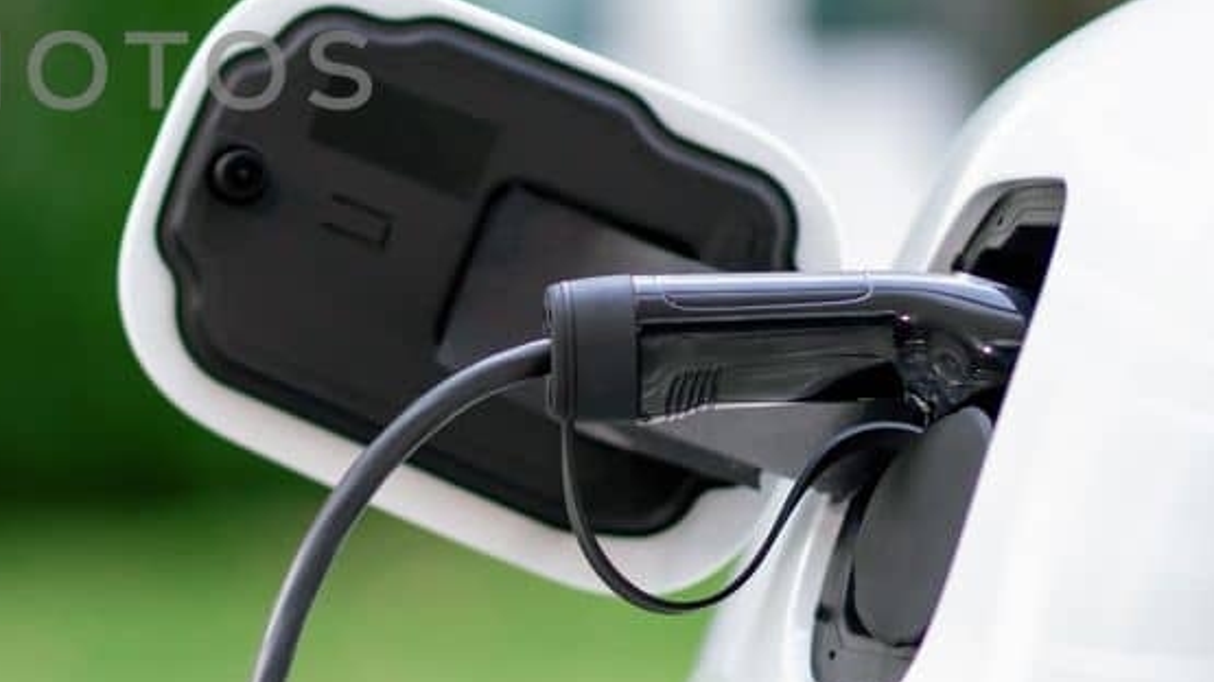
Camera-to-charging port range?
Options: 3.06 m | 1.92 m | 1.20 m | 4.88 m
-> 1.92 m
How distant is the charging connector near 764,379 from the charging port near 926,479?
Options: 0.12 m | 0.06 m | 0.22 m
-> 0.06 m
